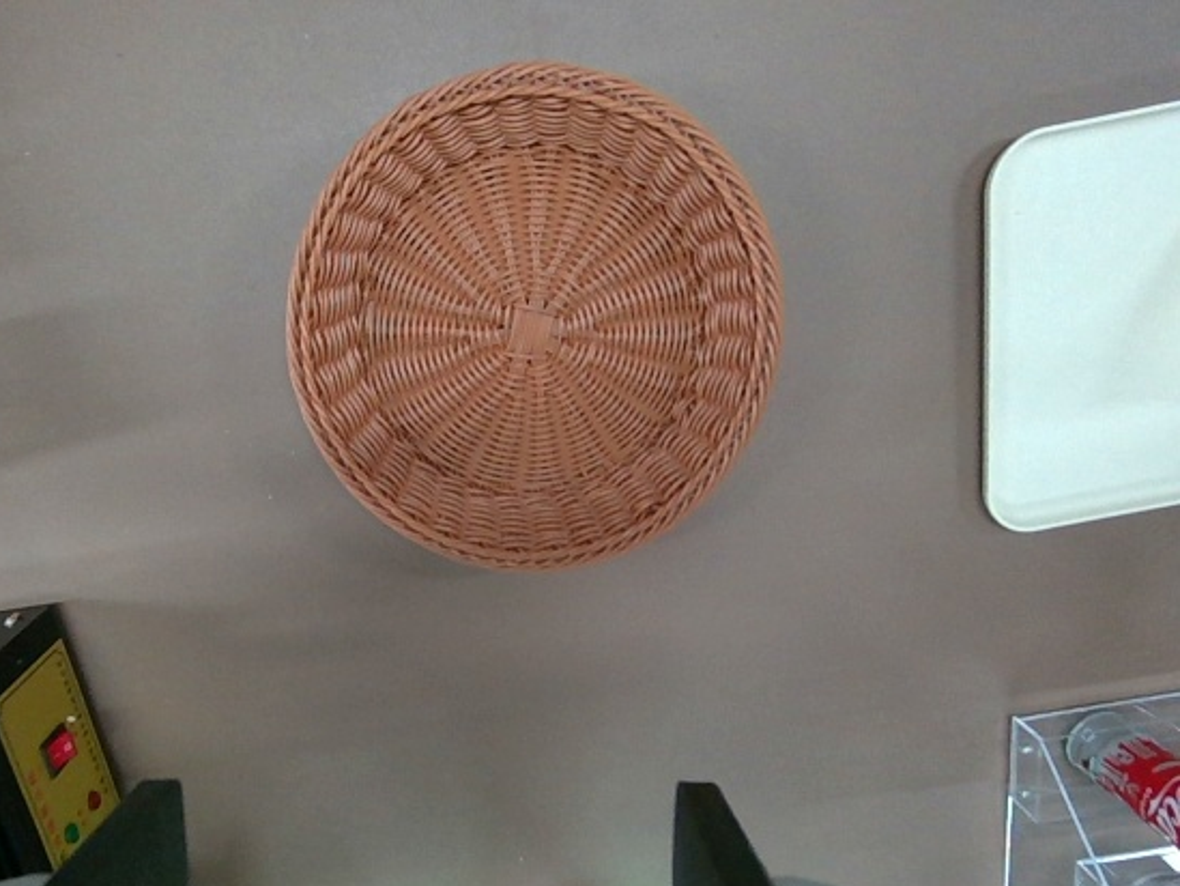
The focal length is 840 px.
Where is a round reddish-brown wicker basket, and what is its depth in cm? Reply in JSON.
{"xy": [531, 306], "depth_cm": 52.8}
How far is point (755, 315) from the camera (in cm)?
49.4
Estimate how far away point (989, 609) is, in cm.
62.1
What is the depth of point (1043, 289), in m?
0.55
